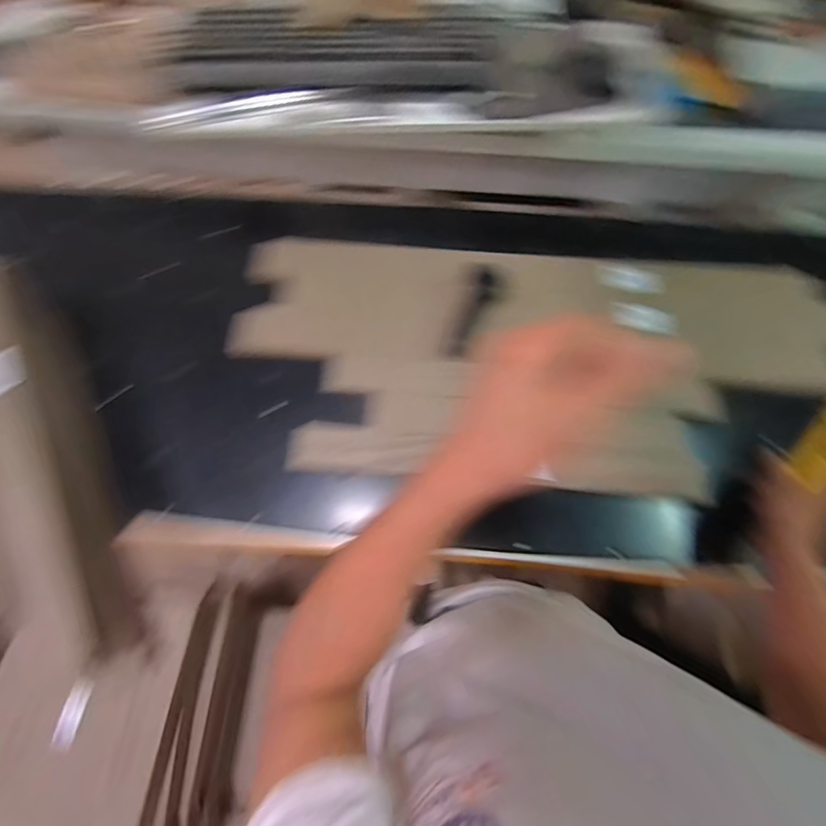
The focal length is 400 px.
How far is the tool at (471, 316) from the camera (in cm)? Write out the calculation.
Edges: (490, 265), (459, 358)
Actual span across the line of sight ≈ 14.9 cm
Apparent span = sqrt((490 - 459)^2 + (358 - 265)^2) = 98 px
Depth = focal length * actual span / apparent span = 400 * 14.9 / 98 = 60.8 cm
